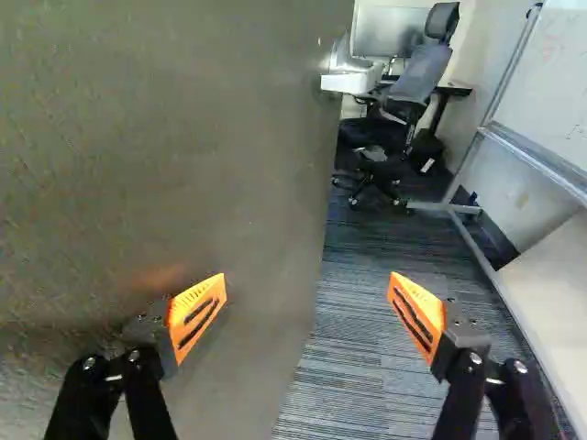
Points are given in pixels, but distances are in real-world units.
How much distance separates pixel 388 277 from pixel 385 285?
6.5cm

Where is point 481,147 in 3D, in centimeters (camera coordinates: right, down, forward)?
(143.1, -65.0, 172.1)

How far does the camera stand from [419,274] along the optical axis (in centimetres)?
127.8

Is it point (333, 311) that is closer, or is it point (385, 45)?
point (333, 311)

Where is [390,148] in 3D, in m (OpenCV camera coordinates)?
(0.647, -0.587, 1.604)

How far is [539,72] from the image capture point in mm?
945

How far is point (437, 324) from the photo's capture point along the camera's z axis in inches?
4.70

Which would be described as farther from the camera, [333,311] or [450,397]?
[333,311]

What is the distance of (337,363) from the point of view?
915 millimetres

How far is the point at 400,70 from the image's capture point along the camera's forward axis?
215.2cm

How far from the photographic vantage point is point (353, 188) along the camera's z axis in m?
1.993

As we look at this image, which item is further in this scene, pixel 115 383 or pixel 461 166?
pixel 461 166

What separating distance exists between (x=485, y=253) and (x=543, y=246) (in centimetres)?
40.7

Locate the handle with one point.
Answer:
(344, 82)

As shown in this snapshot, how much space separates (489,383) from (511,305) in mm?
1367

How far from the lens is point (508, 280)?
45.03 inches

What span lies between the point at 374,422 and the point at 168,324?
979mm

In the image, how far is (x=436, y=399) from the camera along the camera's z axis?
83.0cm
